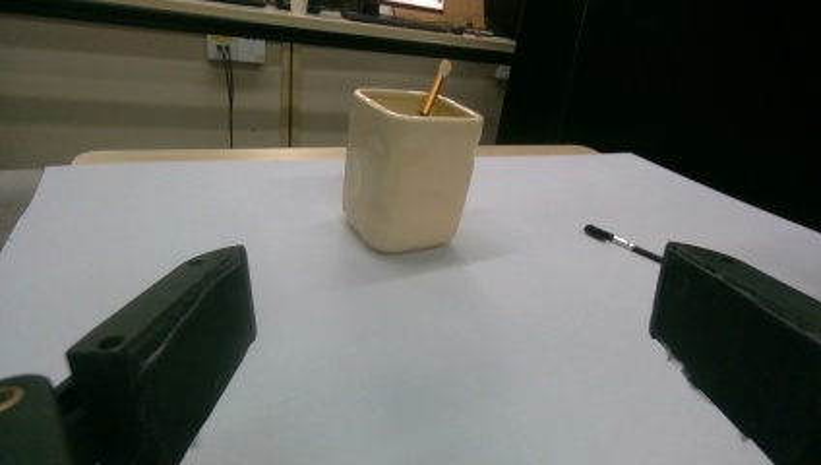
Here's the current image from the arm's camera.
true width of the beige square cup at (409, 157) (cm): 9.6
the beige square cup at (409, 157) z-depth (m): 0.285
